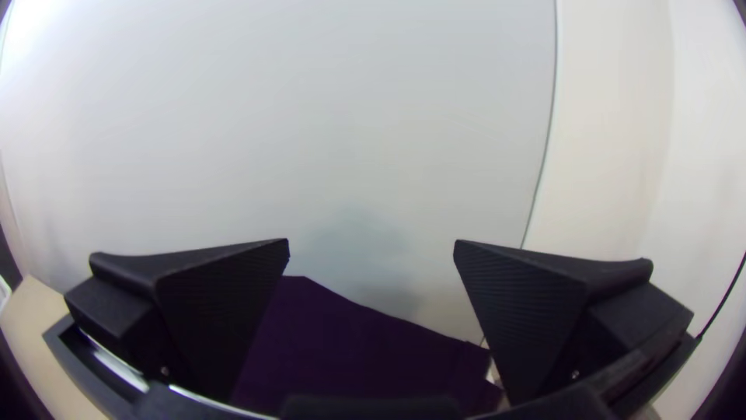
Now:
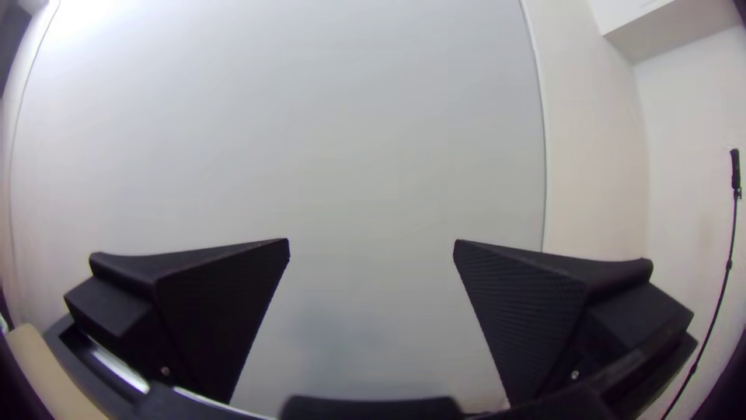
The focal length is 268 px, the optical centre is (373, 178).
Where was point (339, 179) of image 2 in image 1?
[272, 12]
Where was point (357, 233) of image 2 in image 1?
[295, 74]
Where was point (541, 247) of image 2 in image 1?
[549, 122]
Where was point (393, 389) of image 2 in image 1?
[356, 285]
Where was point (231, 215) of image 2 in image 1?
[161, 77]
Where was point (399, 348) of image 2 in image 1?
[359, 231]
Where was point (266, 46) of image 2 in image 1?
out of view
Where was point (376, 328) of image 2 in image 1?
[327, 202]
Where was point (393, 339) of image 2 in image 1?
[351, 218]
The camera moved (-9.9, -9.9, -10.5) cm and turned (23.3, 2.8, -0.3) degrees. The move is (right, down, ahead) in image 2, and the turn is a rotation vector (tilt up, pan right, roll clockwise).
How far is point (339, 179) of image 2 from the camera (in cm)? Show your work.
Same point in image 1: (272, 12)
Lens distortion: too large to triangulate
Estimated depth ≈ 47.3 cm
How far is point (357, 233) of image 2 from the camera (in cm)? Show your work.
Same point in image 1: (295, 74)
Lens distortion: too large to triangulate
Estimated depth ≈ 47.6 cm
